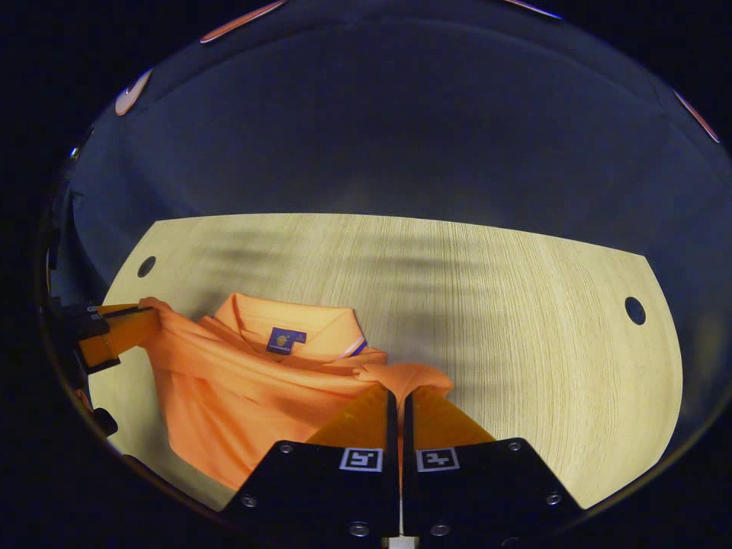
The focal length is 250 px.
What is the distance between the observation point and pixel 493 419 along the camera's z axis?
17.6cm

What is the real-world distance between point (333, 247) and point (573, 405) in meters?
0.39

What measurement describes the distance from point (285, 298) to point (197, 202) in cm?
26.5

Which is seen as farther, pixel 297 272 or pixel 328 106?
pixel 297 272

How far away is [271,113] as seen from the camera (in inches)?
7.33

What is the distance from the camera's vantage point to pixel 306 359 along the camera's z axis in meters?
0.23

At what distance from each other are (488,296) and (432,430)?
235 mm

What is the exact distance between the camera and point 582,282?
10.42 inches

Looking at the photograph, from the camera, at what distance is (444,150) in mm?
201

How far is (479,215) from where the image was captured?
0.28 metres

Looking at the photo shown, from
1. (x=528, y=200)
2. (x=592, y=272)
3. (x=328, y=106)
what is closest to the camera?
(x=328, y=106)

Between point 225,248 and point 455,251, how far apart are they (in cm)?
37.4

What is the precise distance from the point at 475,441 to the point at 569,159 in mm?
274

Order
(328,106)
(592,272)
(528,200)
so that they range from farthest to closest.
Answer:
(592,272) > (528,200) > (328,106)

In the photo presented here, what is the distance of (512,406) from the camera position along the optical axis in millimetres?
180

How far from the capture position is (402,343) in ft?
0.82

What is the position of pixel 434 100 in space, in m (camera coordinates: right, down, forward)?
(0.051, -0.169, 0.152)

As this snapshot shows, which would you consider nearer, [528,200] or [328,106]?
[328,106]

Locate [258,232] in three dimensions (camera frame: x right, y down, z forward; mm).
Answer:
(-185, -82, 386)

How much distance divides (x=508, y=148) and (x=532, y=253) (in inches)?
8.20

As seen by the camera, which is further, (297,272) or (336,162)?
(297,272)

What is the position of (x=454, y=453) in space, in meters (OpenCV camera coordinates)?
(0.028, 0.069, 0.058)

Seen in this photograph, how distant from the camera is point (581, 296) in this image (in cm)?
25.1
